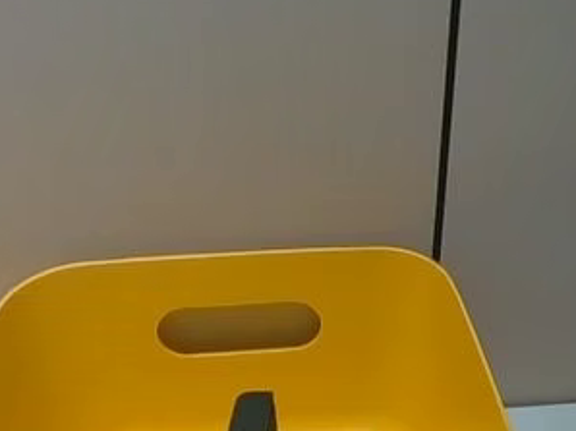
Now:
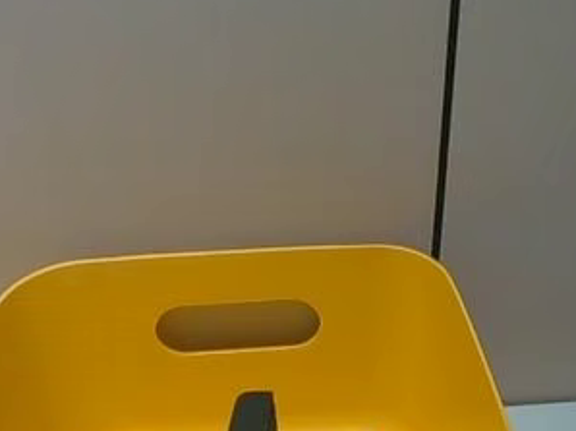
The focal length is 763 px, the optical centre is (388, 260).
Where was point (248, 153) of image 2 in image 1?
[249, 156]
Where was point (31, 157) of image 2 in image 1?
[33, 160]
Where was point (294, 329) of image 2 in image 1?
[295, 331]
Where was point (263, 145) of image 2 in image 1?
[264, 148]
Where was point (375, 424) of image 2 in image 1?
[376, 425]
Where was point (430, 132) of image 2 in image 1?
[430, 134]
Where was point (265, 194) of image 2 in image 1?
[266, 196]
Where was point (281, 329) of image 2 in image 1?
[282, 331]
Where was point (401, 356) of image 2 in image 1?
[401, 358]
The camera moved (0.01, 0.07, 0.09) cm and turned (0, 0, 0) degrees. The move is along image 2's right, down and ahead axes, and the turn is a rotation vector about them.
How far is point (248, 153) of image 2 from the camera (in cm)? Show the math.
Same point in image 1: (249, 156)
Lens distortion: small
With the camera's turn undone = (249, 156) rotated by (0, 0, 0) degrees = (249, 156)
Shift in y = 156 - 153 = 3 px, too small to triangulate
Depth ≈ 33.6 cm
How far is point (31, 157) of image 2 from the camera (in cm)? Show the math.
Same point in image 1: (33, 160)
Lens distortion: small
With the camera's turn undone = (33, 160) rotated by (0, 0, 0) degrees = (33, 160)
Shift in y = 160 - 157 = 3 px, too small to triangulate
Depth ≈ 32.5 cm
